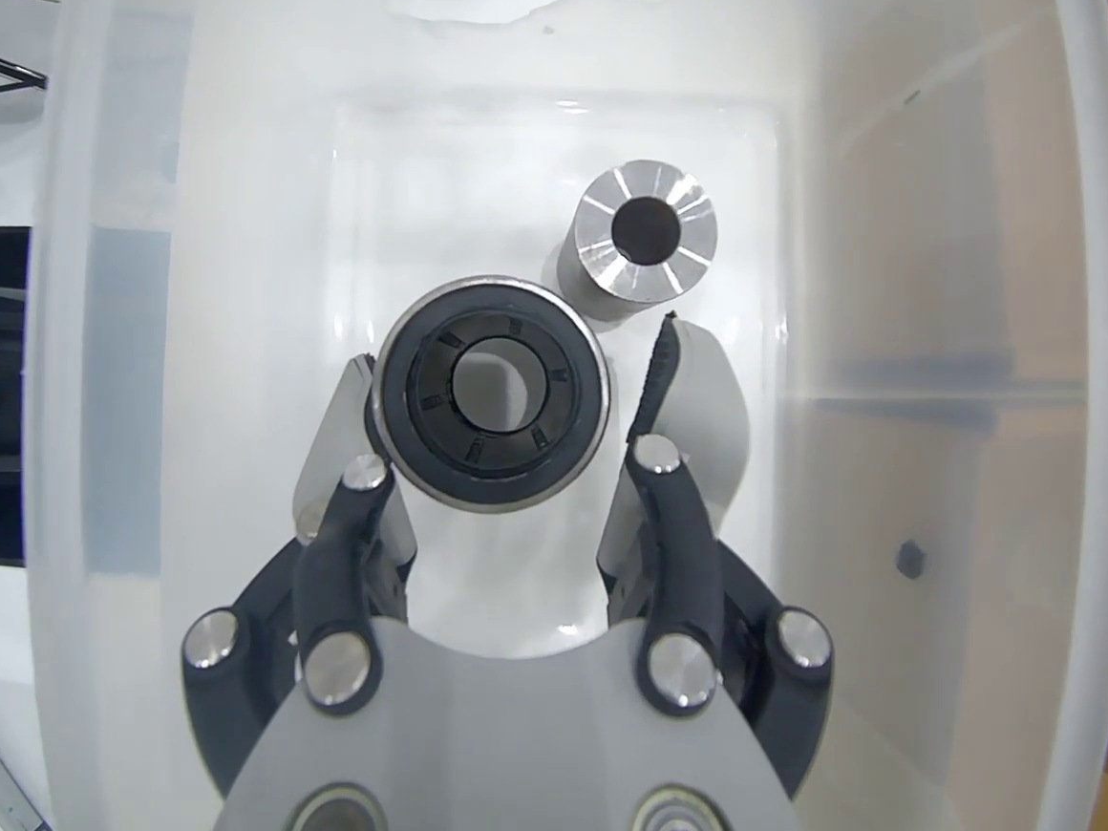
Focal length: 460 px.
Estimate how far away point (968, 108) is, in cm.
9.9
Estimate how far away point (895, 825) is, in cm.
10.9
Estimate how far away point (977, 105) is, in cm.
9.7
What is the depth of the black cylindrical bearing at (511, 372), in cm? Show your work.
True size ≈ 5.1 cm
Endpoints: (407, 477), (574, 311)
Size in the image = √((574 − 407)² + (477 − 311)²) = 235 px
Distance from the camera = focal length × true size ÷ size in the image = 460 × 5.1 ÷ 235 = 10.0 cm
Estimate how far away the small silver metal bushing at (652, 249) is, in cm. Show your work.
True size ≈ 3.7 cm
Endpoints: (573, 219), (706, 270)
Size in the image = √((706 − 573)² + (270 − 219)²) = 142 px
Distance from the camera = focal length × true size ÷ size in the image = 460 × 3.7 ÷ 142 = 12.0 cm
